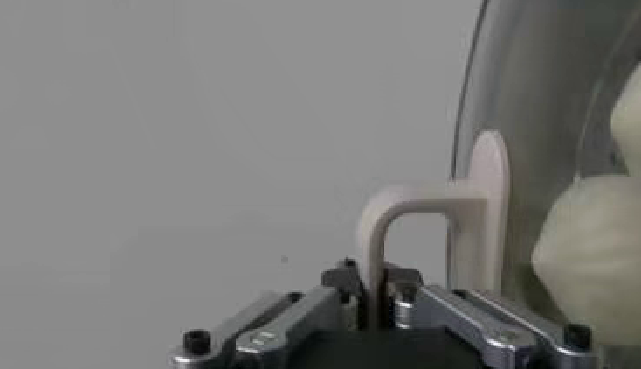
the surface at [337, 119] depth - 18.8 inches
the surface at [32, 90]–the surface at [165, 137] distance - 4.3 inches
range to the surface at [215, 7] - 18.0 inches
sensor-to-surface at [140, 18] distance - 17.9 inches
